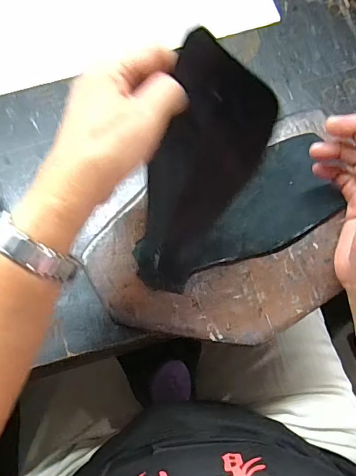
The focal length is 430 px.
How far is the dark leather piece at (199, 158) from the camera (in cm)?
32.7
